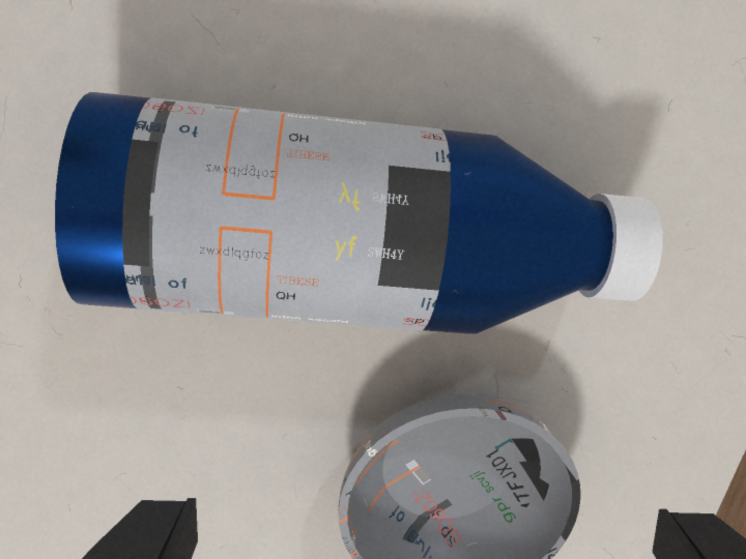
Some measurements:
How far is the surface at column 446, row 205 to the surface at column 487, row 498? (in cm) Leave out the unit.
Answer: 14.4
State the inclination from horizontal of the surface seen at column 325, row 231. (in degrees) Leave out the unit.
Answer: 13
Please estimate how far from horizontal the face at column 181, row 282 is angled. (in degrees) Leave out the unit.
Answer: 21
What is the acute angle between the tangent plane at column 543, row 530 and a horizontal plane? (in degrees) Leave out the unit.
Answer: 74
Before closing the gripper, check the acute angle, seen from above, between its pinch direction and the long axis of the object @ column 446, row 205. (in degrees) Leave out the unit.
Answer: 5
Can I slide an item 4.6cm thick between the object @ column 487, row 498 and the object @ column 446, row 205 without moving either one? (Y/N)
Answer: N
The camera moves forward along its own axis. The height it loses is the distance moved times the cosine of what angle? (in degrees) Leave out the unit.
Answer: 24
